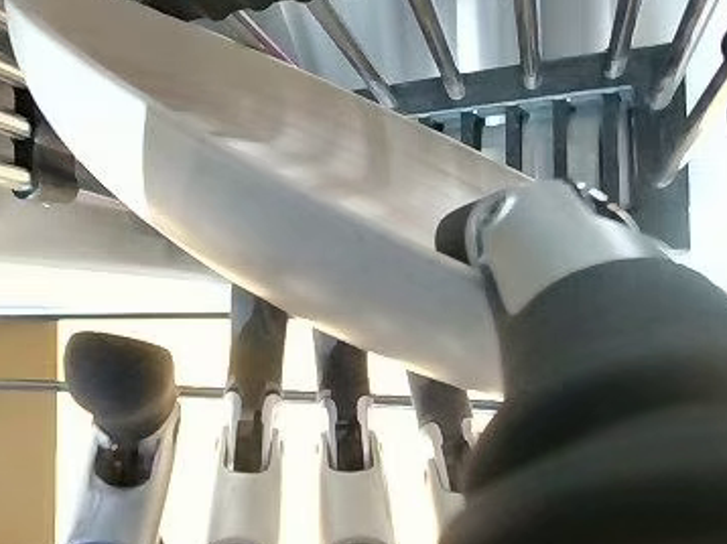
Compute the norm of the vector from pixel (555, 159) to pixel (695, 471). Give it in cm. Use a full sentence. The direct distance between pixel (555, 159) and pixel (695, 471) works out to 21.6 cm.
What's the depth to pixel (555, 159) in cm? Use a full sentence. Pixel (555, 159) sits 25.3 cm from the camera.
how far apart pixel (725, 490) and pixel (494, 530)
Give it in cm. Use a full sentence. Going straight from pixel (725, 490) to pixel (494, 530) covers 1.7 cm.
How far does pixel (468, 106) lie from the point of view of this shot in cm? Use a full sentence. The scene depth at pixel (468, 106) is 25.2 cm.
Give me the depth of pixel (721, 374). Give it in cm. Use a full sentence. The camera is separated from pixel (721, 374) by 5.5 cm.
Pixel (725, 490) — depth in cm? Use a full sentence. Measured from the camera, pixel (725, 490) is 4.9 cm away.
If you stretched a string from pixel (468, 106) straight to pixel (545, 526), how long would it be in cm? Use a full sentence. Measured point to point, pixel (468, 106) and pixel (545, 526) are 21.9 cm apart.
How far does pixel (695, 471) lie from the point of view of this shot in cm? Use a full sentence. Seen from the camera, pixel (695, 471) lies at a depth of 5.0 cm.
